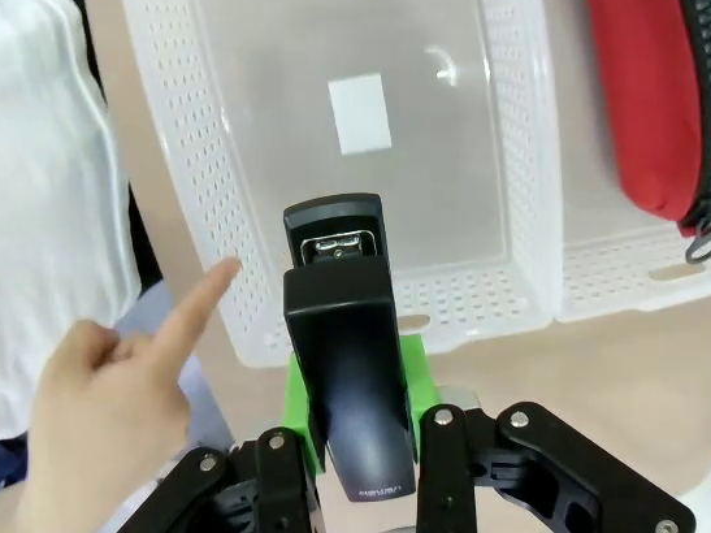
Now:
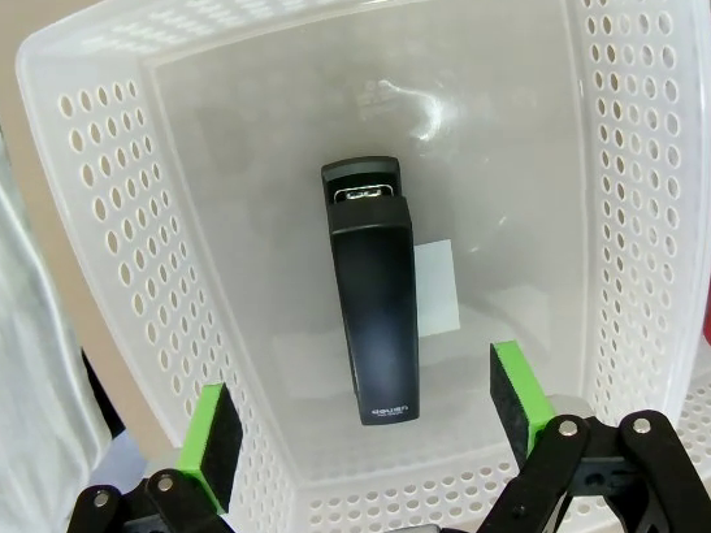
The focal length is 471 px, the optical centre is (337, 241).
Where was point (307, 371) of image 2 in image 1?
[286, 174]
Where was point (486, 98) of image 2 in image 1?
out of view
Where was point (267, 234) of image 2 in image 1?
[259, 69]
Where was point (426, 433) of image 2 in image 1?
hidden
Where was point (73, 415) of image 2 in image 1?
[114, 253]
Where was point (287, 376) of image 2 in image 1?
[272, 178]
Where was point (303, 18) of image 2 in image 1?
out of view
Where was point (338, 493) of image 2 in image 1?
hidden
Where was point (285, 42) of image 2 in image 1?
out of view
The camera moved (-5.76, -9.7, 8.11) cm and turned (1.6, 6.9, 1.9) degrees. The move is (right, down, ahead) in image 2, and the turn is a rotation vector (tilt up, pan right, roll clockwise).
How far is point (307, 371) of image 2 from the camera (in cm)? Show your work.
Match in image 1: (286, 174)
Lens distortion: small
Corrected for the turn = (286, 174) rotated by (-1.6, -6.9, -1.9) degrees = (226, 189)
Disparity in y = 189 - 371 = -182 px
Pixels from centre = 189 - 241 = -52 px
Depth = (focal length * move down - pixels from centre * move ahead) / disparity = (471 * (-9.7) - (-52) * 8.11) / (-182) = (-4568.7 - (-421.72)) / (-182) = -4146.98 / (-182) = 22.8 cm
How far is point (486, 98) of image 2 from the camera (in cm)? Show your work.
Match in image 1: out of view, so can't triangulate
Depth ~ 18.8 cm
